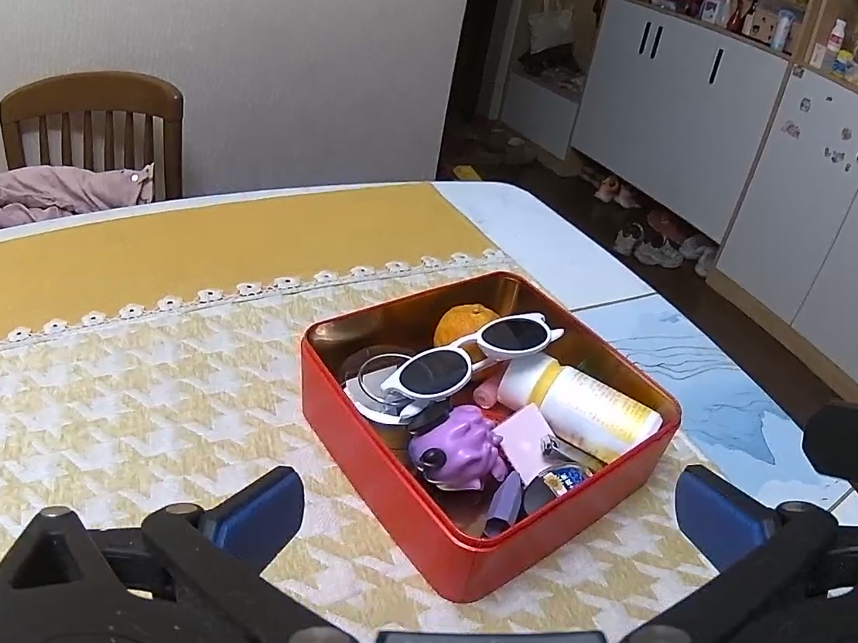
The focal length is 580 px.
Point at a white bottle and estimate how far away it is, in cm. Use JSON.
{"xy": [582, 402], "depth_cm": 36.5}
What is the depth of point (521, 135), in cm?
305.8
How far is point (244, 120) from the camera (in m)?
1.158
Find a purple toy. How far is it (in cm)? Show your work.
Pixel: (462, 453)
Endpoints: (439, 423), (484, 490)
Span in pixels = √((484 − 439)² + (490 − 423)²) = 81 px
Physical span ≈ 4.6 cm
Depth = focal length × physical span / span in pixels = 580 × 4.6 / 81 = 32.9 cm
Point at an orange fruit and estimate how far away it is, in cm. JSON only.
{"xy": [462, 325], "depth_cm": 39.6}
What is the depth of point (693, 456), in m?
0.417
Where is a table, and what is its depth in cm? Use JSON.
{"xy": [535, 220], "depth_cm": 68.7}
